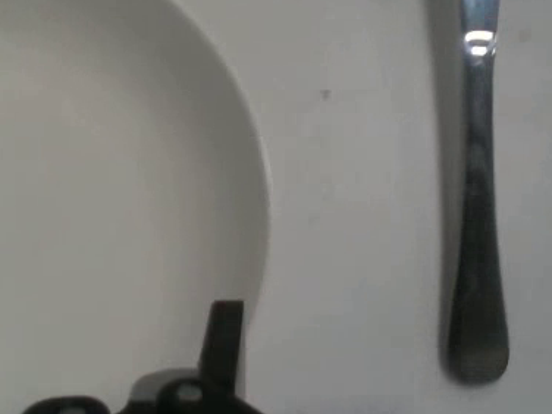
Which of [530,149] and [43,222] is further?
[530,149]

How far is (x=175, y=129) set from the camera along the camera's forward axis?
287 millimetres

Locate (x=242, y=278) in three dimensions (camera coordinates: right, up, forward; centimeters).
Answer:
(-1.0, -2.2, 27.3)

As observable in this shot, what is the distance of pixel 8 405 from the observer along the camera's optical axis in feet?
0.875

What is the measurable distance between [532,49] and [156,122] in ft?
0.452

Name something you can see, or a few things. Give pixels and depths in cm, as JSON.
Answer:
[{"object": "knife", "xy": [477, 125], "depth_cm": 30.1}]

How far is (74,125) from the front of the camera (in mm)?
288

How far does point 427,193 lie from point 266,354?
0.078m

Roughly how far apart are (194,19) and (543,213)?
0.453 feet

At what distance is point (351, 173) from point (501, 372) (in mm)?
81

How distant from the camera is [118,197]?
0.285 m

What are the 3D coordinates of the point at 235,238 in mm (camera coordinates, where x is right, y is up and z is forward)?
(-13, -10, 277)

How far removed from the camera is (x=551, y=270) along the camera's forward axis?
30.5 centimetres

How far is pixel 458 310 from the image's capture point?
0.955 feet

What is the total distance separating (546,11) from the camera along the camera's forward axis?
12.70 inches

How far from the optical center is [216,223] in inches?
11.01

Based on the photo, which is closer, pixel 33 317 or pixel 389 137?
pixel 33 317
